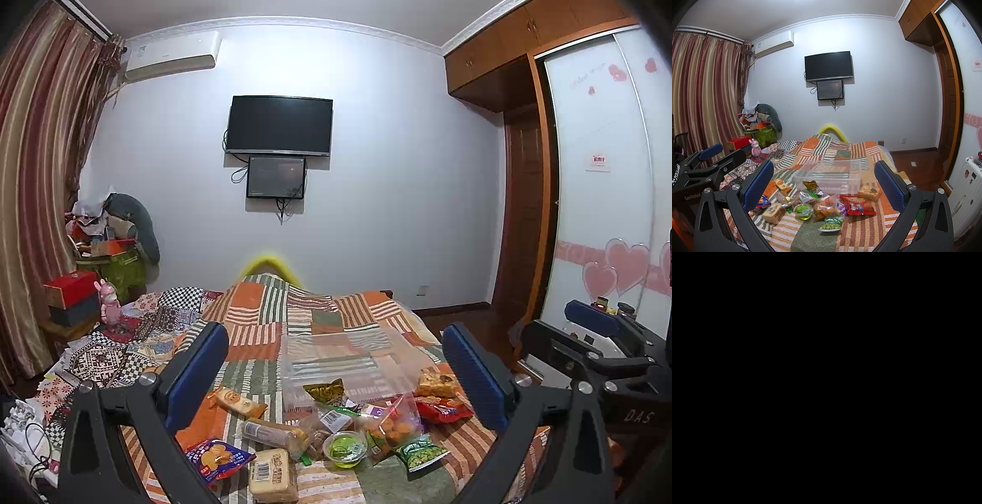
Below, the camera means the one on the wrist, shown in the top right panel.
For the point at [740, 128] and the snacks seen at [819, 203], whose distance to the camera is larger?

The point at [740, 128], it's more distant.

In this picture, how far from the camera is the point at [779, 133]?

About 2.13 metres from the camera.

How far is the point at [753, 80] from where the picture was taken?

Roughly 2.03 metres from the viewpoint.

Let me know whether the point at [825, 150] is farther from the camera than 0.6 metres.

yes

